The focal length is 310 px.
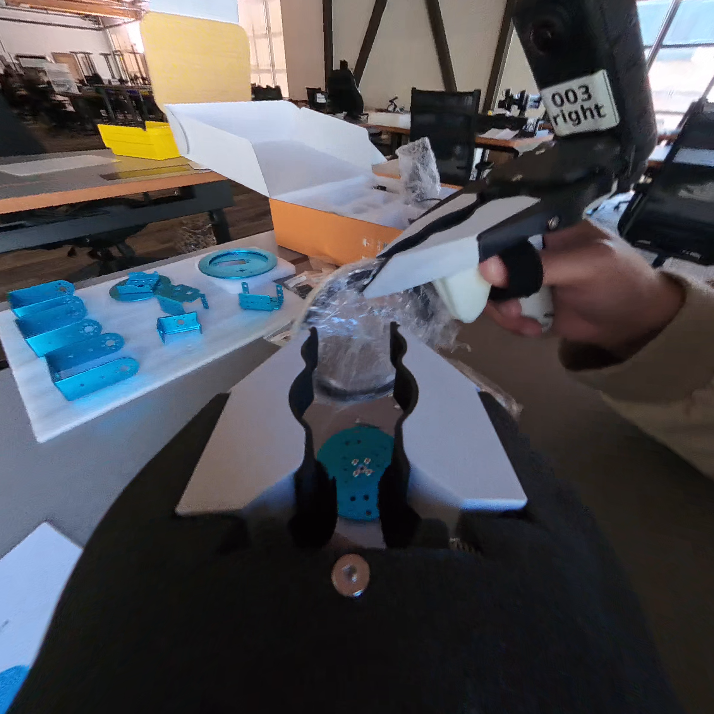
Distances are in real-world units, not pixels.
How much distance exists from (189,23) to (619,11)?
4.153 ft

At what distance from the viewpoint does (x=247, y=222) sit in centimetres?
298.1

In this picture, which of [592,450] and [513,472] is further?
[592,450]

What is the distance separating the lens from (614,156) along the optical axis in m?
0.159

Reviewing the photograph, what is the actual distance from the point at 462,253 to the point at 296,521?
0.206m

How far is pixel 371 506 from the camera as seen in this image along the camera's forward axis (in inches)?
9.07

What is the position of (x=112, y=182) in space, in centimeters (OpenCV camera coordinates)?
(-73.2, -52.4, 93.9)

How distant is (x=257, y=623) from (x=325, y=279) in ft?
0.494

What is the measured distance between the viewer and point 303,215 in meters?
0.534

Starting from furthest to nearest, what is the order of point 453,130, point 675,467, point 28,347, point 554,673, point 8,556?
1. point 453,130
2. point 28,347
3. point 675,467
4. point 8,556
5. point 554,673

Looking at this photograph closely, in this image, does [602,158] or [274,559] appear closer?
[274,559]

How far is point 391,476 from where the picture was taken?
247 mm

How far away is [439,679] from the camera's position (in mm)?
40

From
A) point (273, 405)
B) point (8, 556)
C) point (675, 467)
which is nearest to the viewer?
point (273, 405)

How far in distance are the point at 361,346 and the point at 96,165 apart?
1.497m

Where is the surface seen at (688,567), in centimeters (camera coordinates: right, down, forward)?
(22.3, 14.2, 20.9)

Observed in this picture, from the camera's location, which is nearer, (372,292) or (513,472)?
(513,472)

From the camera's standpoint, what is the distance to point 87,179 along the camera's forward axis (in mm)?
968

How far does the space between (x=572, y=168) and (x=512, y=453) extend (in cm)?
16.9

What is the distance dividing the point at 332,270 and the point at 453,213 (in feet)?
1.129

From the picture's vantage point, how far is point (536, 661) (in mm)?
41

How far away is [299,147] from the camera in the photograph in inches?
32.57

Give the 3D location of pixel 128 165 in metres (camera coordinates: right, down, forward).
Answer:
(-0.823, -0.692, 1.129)
